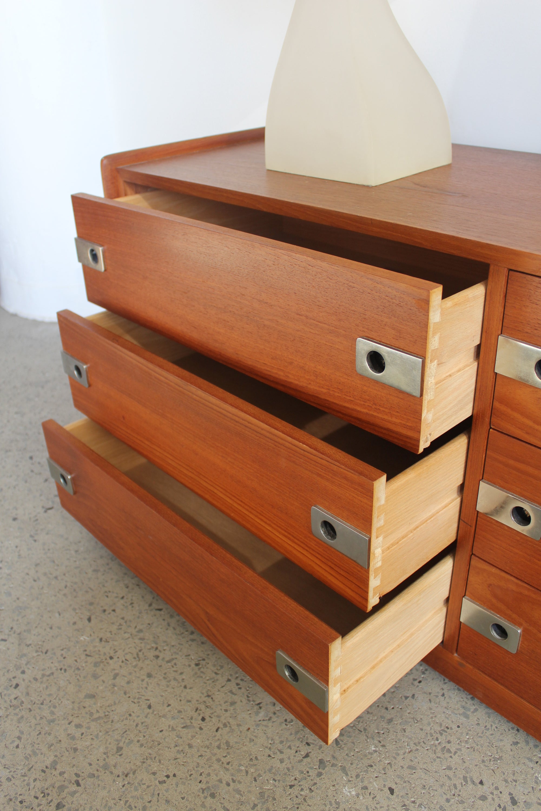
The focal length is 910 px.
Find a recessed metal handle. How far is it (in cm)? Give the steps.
Location: (388, 366)
Edges: (355, 349), (420, 382)
Span in the image = sqrt((420 - 355)^2 + (382 - 349)^2) = 73 px
Real span ≈ 7.5 cm
Depth = focal length * real span / span in the image = 910 * 7.5 / 73 = 93.5 cm
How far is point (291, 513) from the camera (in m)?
1.055
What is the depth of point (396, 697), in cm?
121.9
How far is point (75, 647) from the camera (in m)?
1.320
